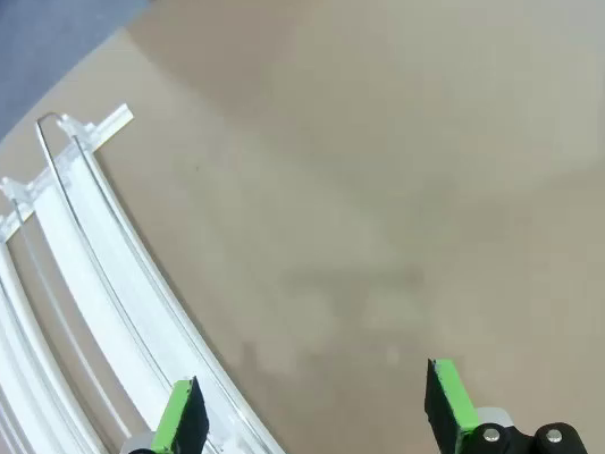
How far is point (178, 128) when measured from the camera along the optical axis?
279 mm

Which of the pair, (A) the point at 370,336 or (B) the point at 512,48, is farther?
(B) the point at 512,48

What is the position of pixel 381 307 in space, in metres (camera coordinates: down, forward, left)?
(0.047, 0.237, -0.047)

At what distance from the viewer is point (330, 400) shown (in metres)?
0.229

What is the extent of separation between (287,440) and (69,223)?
0.219 m

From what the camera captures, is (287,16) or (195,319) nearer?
(195,319)

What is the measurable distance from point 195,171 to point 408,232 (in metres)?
0.144

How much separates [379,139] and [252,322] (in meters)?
0.142

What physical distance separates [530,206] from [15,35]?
5.397ft

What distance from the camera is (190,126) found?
27.8 cm

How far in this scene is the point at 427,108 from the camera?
25.9 centimetres

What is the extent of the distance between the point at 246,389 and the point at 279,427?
0.102 ft

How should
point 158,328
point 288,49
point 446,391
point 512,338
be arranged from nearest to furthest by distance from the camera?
1. point 446,391
2. point 512,338
3. point 158,328
4. point 288,49

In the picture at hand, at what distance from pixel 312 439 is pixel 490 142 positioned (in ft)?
0.727

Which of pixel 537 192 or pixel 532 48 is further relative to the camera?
pixel 532 48

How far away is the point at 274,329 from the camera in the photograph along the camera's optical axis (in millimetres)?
242

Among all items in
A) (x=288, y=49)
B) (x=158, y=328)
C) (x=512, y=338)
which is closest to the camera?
(x=512, y=338)

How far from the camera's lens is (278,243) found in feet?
0.829

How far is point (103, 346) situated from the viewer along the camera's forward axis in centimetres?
25.0

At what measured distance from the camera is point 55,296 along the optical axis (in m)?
0.266

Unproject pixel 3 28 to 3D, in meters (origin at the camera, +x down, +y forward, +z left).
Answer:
(-0.799, 1.155, 1.143)

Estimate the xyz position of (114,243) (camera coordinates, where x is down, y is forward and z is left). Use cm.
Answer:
(0.9, 26.5, 13.1)

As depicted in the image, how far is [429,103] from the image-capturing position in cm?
25.9
